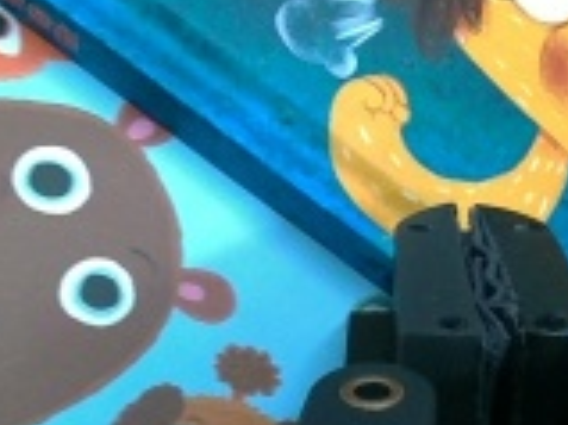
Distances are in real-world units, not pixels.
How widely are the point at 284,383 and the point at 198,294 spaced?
0.65 inches

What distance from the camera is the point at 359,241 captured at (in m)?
0.102

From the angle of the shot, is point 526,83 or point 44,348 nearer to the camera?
point 44,348

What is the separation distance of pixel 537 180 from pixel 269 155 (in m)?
0.039

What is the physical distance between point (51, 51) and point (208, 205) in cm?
3.0

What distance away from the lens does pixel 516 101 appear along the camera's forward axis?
11.6 centimetres

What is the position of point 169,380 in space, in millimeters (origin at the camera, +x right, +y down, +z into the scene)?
(-14, 21, 100)

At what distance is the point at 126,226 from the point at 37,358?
0.066ft

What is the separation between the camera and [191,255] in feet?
0.350

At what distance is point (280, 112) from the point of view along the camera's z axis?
0.101 meters

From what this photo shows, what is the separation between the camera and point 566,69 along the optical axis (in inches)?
4.87

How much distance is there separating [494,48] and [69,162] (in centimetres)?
6.4

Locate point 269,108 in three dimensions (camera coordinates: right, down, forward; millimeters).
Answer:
(-1, -13, 102)

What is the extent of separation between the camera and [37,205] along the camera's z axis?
104 millimetres

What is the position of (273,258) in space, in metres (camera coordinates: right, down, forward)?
(-0.001, 0.007, 0.110)

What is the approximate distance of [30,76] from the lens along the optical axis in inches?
4.32

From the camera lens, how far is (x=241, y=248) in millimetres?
109

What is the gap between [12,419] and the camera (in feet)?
0.307

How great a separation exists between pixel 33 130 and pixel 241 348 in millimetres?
39
